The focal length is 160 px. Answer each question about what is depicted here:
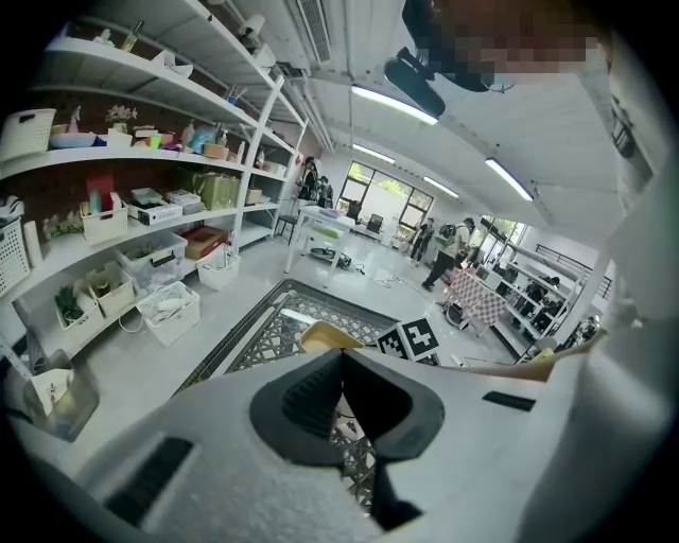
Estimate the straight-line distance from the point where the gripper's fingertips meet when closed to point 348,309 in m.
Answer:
0.497

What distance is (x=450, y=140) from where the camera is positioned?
217.0 centimetres

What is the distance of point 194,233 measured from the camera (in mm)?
1308

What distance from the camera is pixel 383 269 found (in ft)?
10.878

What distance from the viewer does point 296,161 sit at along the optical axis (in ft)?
7.482

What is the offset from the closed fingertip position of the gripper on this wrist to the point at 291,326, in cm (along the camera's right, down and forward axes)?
(-14.8, 10.6, 32.5)

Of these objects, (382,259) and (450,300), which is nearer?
(450,300)

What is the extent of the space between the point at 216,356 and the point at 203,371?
0.141ft

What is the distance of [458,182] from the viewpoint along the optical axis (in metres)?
3.506

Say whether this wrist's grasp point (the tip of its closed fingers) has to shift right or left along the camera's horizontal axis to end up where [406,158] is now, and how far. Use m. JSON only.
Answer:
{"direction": "right", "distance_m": 1.739}

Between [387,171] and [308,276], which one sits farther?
[387,171]

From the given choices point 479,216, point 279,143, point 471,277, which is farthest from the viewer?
point 479,216

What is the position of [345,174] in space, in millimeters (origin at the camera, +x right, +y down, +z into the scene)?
(175, -3317, 5053)

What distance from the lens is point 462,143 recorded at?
6.735 feet

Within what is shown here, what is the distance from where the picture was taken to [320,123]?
2891mm

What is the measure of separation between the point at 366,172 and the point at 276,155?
3724mm

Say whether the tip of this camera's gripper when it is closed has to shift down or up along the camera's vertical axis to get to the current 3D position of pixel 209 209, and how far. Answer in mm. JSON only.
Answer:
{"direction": "up", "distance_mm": 561}

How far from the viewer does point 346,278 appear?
236.3 centimetres

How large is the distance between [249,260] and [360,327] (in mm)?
1764

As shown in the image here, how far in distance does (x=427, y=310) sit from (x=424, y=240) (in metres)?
2.982

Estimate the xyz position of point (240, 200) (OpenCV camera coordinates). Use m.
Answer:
(-1.008, -0.704, 1.397)

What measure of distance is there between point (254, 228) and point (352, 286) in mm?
1758

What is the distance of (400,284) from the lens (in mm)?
2946

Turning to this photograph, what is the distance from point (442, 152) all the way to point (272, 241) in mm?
4022

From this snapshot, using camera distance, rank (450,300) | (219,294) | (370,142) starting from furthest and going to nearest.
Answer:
(370,142) > (450,300) > (219,294)

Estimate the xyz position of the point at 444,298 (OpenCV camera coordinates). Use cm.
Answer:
(224.8, 61.0, 310.9)

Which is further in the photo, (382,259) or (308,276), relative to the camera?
(382,259)
